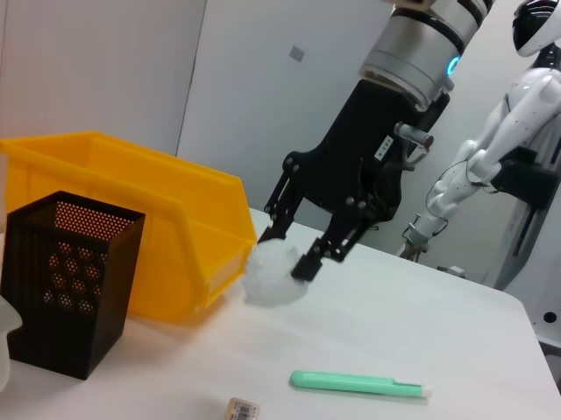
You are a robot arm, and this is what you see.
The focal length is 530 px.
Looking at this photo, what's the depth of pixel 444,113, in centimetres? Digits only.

244.9

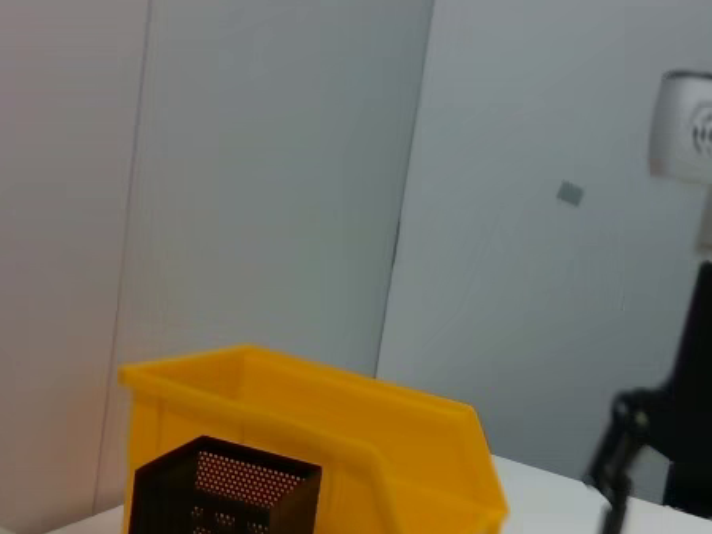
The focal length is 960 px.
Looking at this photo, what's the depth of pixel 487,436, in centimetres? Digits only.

111.3

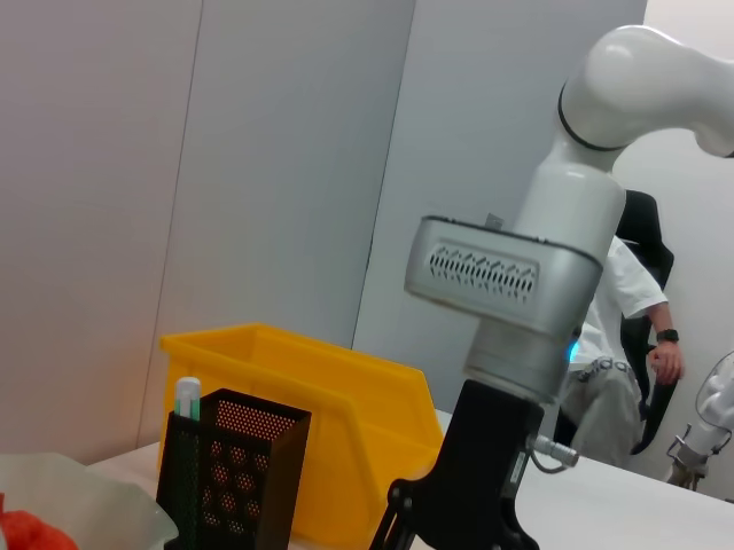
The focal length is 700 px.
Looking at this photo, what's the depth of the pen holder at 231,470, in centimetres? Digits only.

42.8

